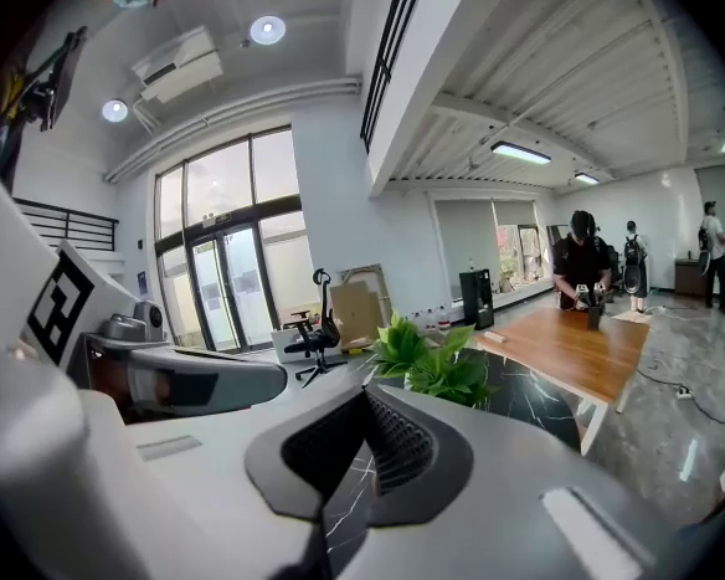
Prompt: what depth is the point at <237, 316> at
Tell me briefly.
Response: Looks like 315 cm.

Prompt: How much distance separates the camera from the point at <451, 220>? Tell me briefly.
Response: 341 cm.

Prompt: how far away is the point at <322, 234> from the camera in this shot
Tell me briefly.
Response: It's 303 cm away.

Prompt: How do the point at <414, 347> and the point at <486, 319> compare, which is closer to the camera? Tell me briefly.
Response: The point at <414, 347> is closer.

Prompt: Depth to the point at <359, 230>, please. Tell me briefly.
Response: The point at <359, 230> sits about 308 cm away.

Prompt: Let me know the depth of the point at <276, 191>. Tell me briefly.
Response: The camera is 307 cm from the point at <276, 191>.

